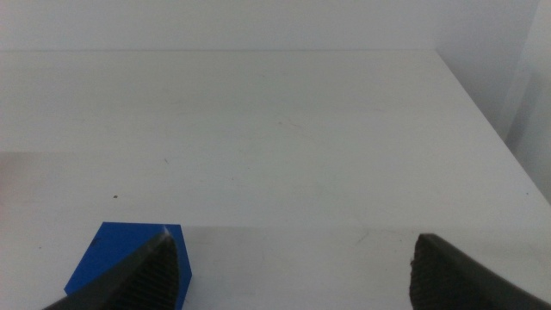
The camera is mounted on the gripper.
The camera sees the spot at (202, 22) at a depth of 602 millimeters.
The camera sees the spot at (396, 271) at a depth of 281 millimeters.
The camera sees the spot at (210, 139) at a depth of 421 millimeters.
